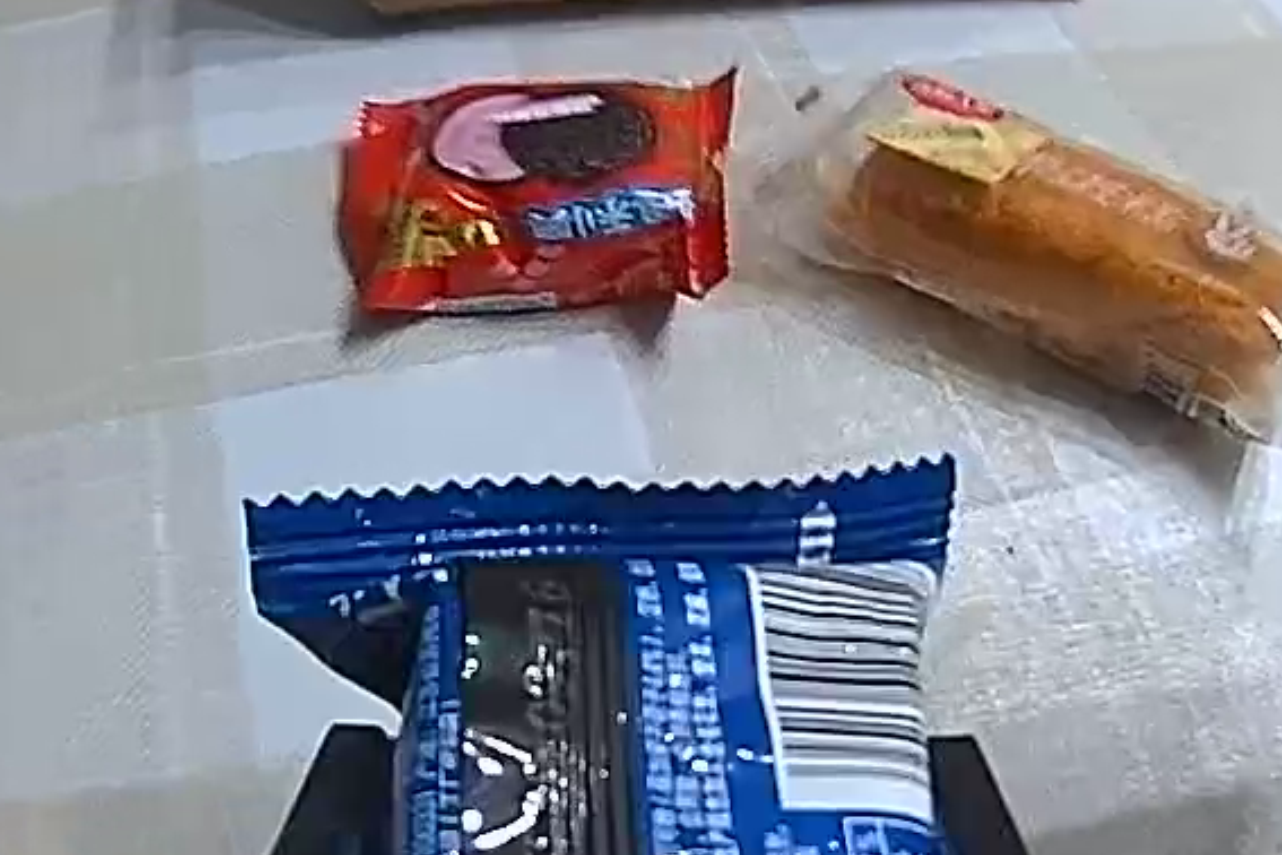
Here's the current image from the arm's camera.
**Question:** In the frame, which way do you look from the blue cookie pack @ 672,847 to find the orange bread pack @ 1090,247: down or up?
**Answer:** up

**Question:** Horizontal position check: is the red cookie pack @ 548,191 right or left of the orange bread pack @ 1090,247 in the image?
**Answer:** left

**Question:** does moving the orange bread pack @ 1090,247 to the blue cookie pack @ 672,847 mean bringing it closer to the camera or farther from the camera?
**Answer:** closer

**Question:** Seen from the wrist camera, is moving the blue cookie pack @ 672,847 toward the orange bread pack @ 1090,247 a move to the right or to the left?
**Answer:** right

**Question:** Tell me: is the red cookie pack @ 548,191 closer to or farther from the camera than the blue cookie pack @ 672,847?
**Answer:** farther

